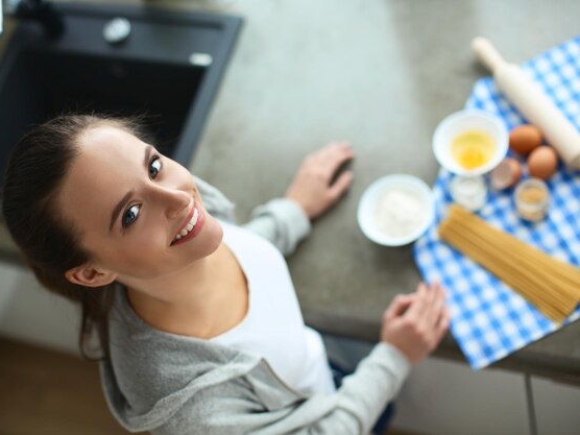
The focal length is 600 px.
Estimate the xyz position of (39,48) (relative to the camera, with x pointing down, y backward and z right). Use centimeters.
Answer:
(-42, -146, -62)

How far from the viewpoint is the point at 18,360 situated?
2022mm

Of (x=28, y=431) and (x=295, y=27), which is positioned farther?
(x=28, y=431)

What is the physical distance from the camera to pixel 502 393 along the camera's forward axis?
1.14 m

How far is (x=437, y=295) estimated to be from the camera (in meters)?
1.01

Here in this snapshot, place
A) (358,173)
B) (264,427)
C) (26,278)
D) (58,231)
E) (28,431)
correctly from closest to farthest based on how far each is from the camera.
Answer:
(58,231), (264,427), (358,173), (26,278), (28,431)

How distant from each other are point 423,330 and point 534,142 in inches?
15.2

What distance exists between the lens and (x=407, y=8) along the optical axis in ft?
4.24

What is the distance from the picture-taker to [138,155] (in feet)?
2.61

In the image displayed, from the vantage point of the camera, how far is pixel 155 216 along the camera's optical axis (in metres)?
0.79

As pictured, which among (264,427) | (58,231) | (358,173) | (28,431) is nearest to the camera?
(58,231)

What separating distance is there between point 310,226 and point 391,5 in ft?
1.77

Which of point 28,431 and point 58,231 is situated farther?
point 28,431

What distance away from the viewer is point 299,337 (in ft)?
3.39

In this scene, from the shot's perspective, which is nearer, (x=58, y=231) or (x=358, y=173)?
(x=58, y=231)

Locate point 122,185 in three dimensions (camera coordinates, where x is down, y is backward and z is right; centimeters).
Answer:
(-4, -76, -21)

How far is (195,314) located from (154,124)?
2.50 feet

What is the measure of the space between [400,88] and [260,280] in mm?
498

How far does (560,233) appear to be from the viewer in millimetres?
1011

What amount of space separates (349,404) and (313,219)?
34 cm

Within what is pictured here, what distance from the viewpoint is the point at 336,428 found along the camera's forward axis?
974 millimetres

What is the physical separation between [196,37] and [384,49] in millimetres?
434

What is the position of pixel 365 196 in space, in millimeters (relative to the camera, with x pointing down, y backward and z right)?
(-38, -1107, 139)
